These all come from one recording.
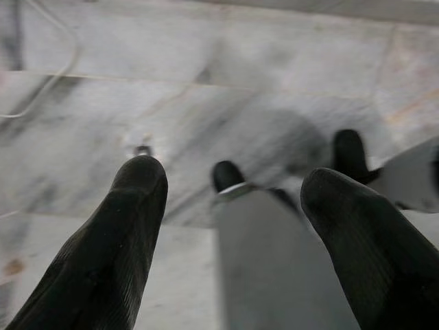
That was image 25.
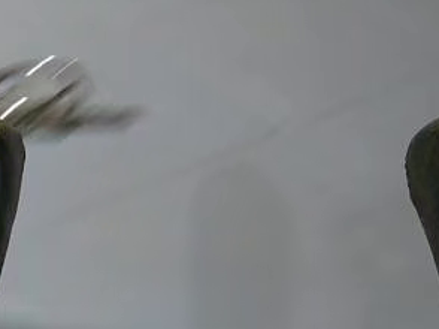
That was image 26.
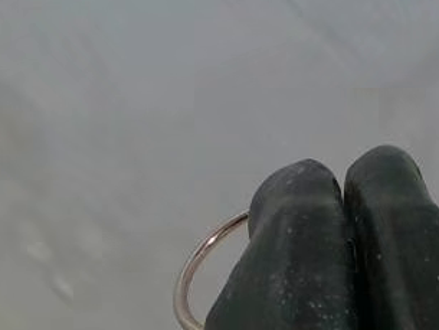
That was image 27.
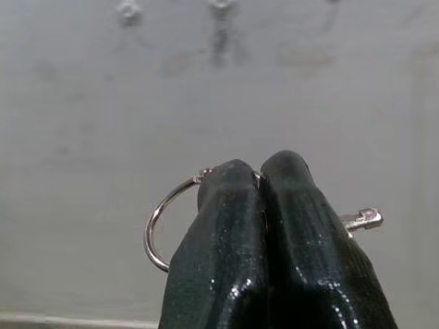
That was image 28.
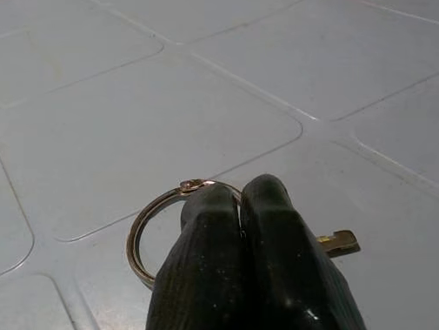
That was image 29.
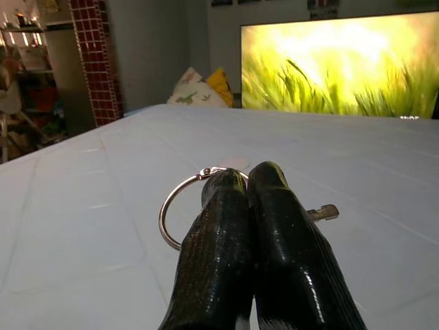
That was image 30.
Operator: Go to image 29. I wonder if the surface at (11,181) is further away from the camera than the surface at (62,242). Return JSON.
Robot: {"value": true}
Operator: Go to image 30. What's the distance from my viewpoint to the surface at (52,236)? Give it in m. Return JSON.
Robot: {"value_m": 0.266}
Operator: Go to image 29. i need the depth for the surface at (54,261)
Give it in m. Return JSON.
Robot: {"value_m": 0.110}
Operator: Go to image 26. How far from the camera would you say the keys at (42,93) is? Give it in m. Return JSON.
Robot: {"value_m": 0.222}
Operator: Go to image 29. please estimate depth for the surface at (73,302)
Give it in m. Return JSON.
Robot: {"value_m": 0.099}
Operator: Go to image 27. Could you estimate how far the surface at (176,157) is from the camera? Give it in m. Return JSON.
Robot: {"value_m": 0.273}
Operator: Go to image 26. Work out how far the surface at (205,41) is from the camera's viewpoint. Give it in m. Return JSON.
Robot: {"value_m": 0.261}
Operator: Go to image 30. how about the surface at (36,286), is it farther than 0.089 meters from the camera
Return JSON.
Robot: {"value": true}
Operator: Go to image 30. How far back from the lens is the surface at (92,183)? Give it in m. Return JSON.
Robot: {"value_m": 0.368}
